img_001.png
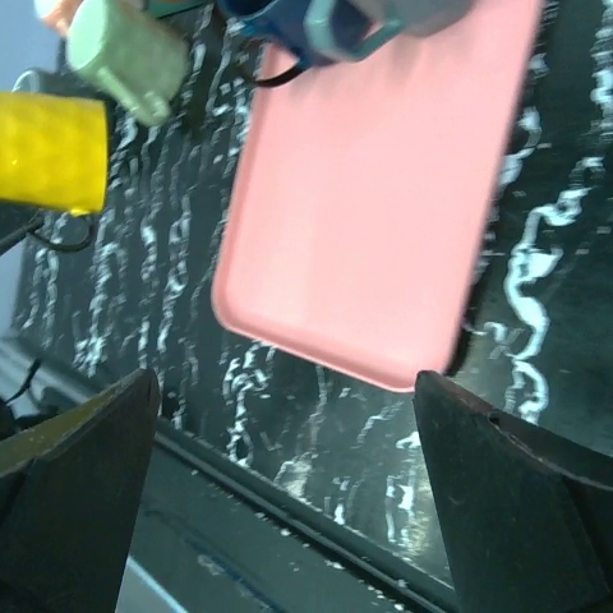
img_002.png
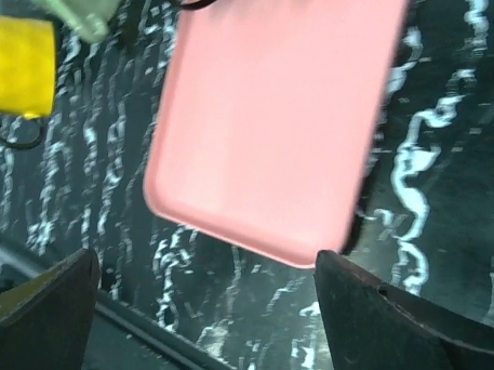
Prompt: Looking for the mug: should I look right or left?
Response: left

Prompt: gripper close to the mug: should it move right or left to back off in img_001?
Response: right

